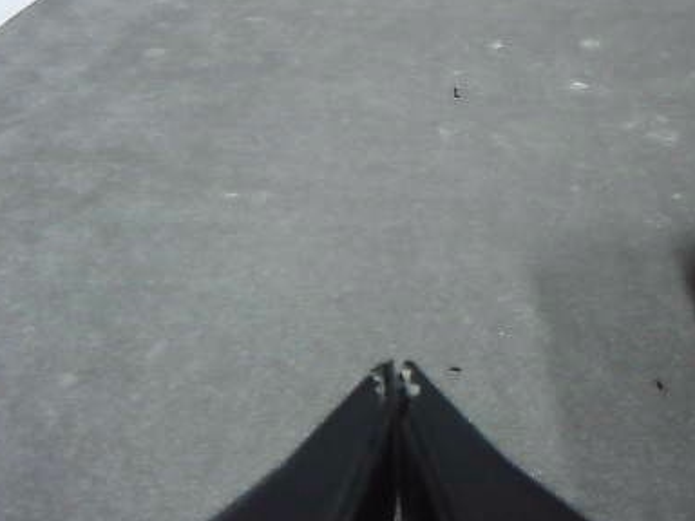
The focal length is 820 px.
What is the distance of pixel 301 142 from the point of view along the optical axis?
453 mm

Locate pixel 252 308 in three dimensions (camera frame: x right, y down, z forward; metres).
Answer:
(-0.038, 0.019, 0.336)

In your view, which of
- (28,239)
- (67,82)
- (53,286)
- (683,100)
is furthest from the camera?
(67,82)

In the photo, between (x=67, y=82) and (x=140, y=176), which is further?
(x=67, y=82)

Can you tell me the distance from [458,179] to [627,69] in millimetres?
182

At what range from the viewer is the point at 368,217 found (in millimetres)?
388

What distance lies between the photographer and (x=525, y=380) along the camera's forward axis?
0.297m

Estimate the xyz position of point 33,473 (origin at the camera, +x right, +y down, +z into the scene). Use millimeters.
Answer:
(-100, 68, 274)

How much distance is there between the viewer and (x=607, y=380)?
11.59 inches

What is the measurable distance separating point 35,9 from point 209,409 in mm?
514

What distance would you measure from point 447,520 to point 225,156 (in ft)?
1.236

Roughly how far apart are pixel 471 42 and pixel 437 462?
1.677ft

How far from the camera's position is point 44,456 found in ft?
0.915

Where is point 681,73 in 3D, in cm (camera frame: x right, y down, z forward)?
(21.3, -11.9, 50.9)

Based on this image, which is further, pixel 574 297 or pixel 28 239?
pixel 28 239

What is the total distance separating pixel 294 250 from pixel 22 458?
0.459 ft

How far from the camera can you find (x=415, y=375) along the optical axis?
0.424ft

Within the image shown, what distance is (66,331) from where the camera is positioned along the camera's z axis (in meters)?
0.330

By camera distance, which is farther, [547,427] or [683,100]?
[683,100]

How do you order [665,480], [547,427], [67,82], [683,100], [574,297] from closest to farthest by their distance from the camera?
[665,480] → [547,427] → [574,297] → [683,100] → [67,82]

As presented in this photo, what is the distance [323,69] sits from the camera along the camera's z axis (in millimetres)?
537

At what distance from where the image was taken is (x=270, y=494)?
0.296ft

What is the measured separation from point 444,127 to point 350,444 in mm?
376
